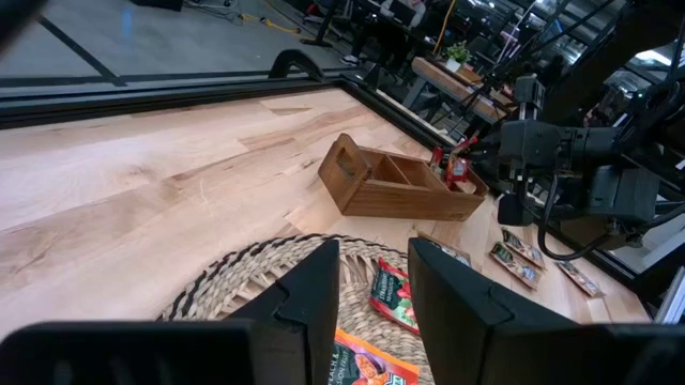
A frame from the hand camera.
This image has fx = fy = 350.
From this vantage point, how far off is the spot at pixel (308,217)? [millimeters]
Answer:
359 millimeters
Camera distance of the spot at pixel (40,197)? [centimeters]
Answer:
23.4 centimeters
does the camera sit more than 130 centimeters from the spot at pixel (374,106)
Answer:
no
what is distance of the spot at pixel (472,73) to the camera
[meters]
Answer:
2.044 meters
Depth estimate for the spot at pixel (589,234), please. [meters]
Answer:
0.347 meters
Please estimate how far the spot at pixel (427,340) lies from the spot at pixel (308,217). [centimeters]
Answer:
27.7 centimeters
